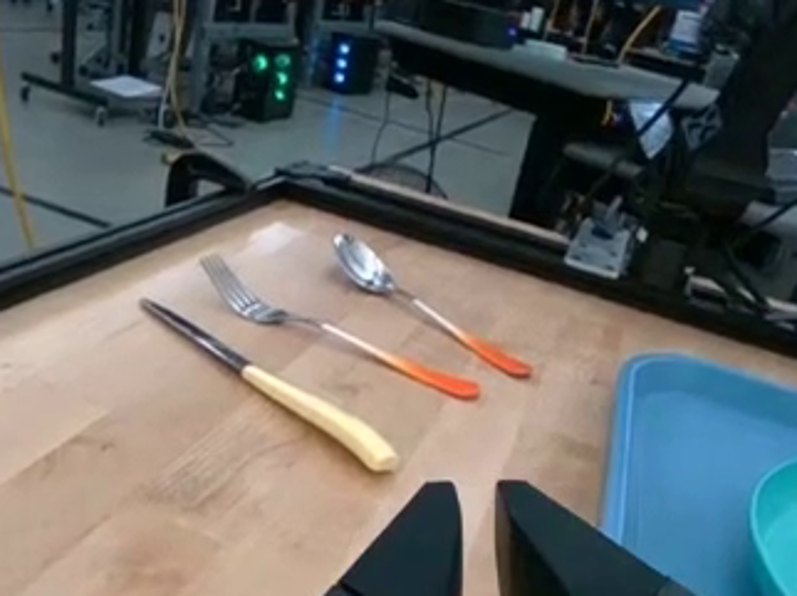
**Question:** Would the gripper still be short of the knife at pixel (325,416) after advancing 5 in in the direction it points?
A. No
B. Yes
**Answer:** B. Yes

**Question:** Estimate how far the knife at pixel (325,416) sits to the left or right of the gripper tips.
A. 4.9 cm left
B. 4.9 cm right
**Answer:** A. 4.9 cm left

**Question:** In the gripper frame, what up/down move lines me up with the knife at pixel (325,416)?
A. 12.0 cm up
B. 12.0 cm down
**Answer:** B. 12.0 cm down

